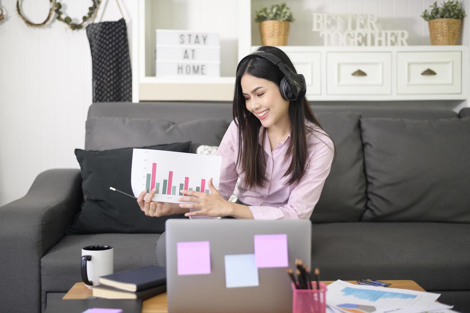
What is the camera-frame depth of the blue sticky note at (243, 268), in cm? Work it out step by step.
Edges: (225, 270), (258, 270)
Real span across the view ≈ 6.5 cm
Span in pixels = 258 − 225 = 33 px
Focal length ≈ 430 px
Distance from the camera = focal length × real span / span in pixels = 430 × 6.5 / 33 = 84.7 cm
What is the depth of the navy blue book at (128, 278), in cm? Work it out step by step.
Edges: (99, 283), (165, 268)
Real span across the view ≈ 16.2 cm
Span in pixels = √((165 − 99)² + (283 − 268)²) = 68 px
Distance from the camera = focal length × real span / span in pixels = 430 × 16.2 / 68 = 102.4 cm
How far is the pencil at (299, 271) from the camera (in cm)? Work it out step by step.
Edges: (300, 259), (300, 288)
Real span across the view ≈ 5.3 cm
Span in pixels = 288 − 259 = 29 px
Distance from the camera = focal length × real span / span in pixels = 430 × 5.3 / 29 = 78.6 cm
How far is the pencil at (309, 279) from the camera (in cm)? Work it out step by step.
Edges: (307, 267), (310, 289)
Real span across the view ≈ 4.1 cm
Span in pixels = √((310 − 307)² + (289 − 267)²) = 22 px
Distance from the camera = focal length × real span / span in pixels = 430 × 4.1 / 22 = 80.1 cm
